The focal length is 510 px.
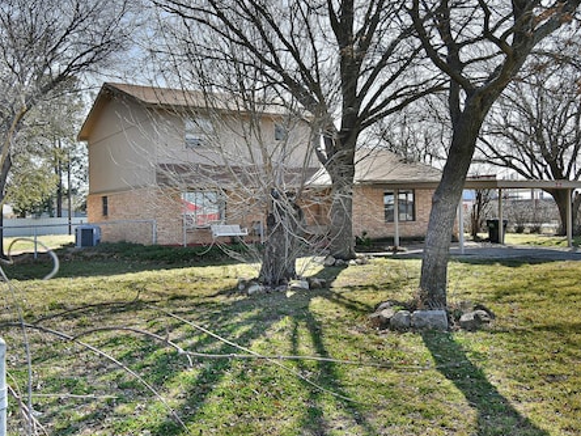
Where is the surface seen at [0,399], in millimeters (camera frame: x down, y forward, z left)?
(449, 1254, 715)

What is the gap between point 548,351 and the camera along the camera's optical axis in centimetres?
580

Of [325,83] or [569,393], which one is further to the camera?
[325,83]

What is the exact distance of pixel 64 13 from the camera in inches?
604

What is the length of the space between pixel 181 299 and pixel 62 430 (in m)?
5.50

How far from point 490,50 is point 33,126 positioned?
13.6 meters

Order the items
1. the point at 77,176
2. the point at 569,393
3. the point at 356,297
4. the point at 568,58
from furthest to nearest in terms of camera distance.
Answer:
the point at 77,176 > the point at 356,297 > the point at 568,58 > the point at 569,393

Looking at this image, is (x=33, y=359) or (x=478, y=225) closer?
(x=33, y=359)

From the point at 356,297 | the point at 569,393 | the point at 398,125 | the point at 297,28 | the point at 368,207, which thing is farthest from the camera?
the point at 368,207

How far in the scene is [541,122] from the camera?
70.7 feet

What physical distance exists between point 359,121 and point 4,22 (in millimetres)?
10023

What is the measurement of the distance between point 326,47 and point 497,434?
9.06 metres

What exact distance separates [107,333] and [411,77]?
10.7 meters

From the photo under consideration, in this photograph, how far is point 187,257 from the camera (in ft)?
51.0

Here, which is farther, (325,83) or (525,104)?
(525,104)

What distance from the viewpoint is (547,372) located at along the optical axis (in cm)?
512

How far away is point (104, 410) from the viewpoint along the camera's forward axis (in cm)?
402

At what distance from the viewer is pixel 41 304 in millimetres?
8394

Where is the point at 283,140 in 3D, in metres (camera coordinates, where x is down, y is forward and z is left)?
(-1.26, 8.30, 0.12)

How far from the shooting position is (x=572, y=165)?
78.1 ft

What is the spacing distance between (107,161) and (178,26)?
13.1 m

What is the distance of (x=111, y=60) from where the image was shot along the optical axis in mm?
16378

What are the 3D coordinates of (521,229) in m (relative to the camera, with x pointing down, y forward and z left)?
(0.64, 28.45, -12.78)
